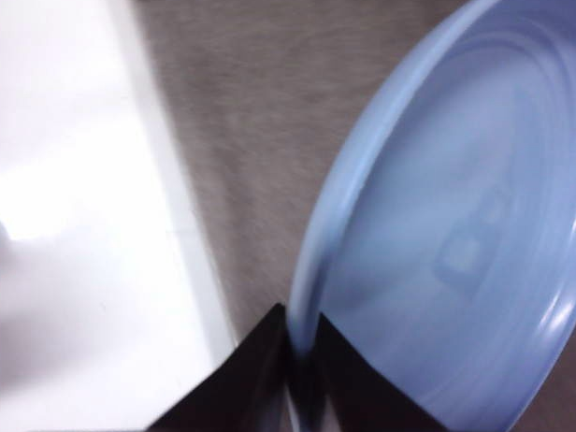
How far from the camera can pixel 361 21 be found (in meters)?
0.259

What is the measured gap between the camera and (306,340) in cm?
9.8

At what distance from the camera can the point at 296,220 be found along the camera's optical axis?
23.0 cm

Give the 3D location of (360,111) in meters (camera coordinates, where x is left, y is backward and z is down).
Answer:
(-0.043, -0.249, -0.062)

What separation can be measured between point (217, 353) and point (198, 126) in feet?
0.389

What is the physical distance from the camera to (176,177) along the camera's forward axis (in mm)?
219

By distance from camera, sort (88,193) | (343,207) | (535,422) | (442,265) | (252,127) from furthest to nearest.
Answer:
(535,422) → (252,127) → (88,193) → (442,265) → (343,207)

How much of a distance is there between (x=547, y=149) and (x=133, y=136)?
0.626 feet

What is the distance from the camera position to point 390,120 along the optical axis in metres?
0.095

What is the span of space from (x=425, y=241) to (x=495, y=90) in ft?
0.190

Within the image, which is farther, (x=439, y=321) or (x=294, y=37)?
(x=294, y=37)

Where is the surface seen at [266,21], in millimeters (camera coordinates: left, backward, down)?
(13, -244, -112)

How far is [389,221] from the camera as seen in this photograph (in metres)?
0.142

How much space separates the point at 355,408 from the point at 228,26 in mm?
222

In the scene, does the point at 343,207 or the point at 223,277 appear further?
the point at 223,277

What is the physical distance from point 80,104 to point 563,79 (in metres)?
0.215

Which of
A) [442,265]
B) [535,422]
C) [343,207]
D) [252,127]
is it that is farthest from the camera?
[535,422]

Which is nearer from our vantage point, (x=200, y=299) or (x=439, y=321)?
(x=439, y=321)

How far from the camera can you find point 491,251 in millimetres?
177

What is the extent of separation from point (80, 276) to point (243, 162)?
0.321ft

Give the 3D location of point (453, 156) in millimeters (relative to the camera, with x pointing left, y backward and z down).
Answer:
(-58, -148, -21)

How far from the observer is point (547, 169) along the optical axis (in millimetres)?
176

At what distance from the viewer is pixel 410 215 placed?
146 mm
